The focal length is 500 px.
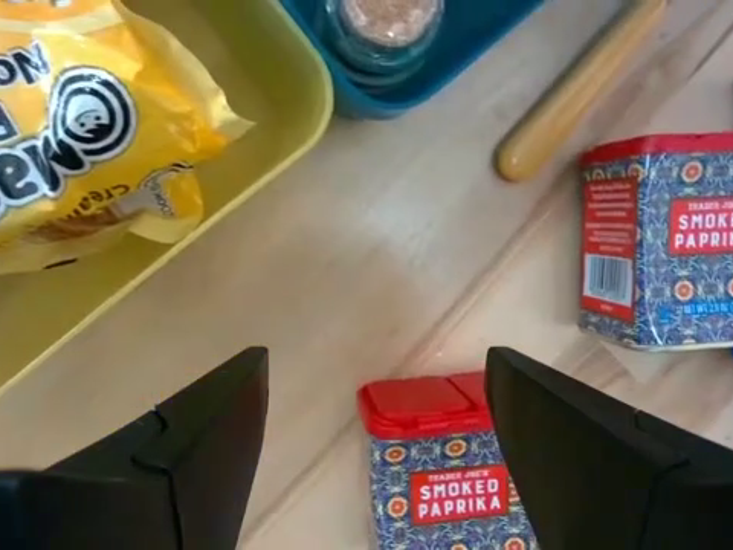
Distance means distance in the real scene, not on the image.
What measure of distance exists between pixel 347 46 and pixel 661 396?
0.727ft

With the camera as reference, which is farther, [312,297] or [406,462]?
[312,297]

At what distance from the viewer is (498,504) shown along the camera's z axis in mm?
190

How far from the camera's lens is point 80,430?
201mm

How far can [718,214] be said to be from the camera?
194mm

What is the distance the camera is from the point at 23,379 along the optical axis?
19.4 cm

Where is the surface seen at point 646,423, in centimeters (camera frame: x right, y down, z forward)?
(4.0, 2.1, 7.2)

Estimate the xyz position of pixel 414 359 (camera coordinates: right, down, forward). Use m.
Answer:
(0.021, 0.038, 0.224)

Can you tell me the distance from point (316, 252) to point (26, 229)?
11.1 centimetres

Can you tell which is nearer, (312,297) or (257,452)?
(257,452)

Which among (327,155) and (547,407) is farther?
(327,155)

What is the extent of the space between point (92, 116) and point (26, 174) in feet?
0.07

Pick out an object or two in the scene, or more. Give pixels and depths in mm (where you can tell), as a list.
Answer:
- yellow tray [225, 199]
- red-lidded paprika tin [439, 460]: 184 mm

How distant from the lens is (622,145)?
7.76 inches

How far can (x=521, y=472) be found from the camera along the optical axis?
92 mm

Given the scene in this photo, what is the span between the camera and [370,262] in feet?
0.71

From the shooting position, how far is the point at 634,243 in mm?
193

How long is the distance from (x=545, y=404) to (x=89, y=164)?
12.0 cm
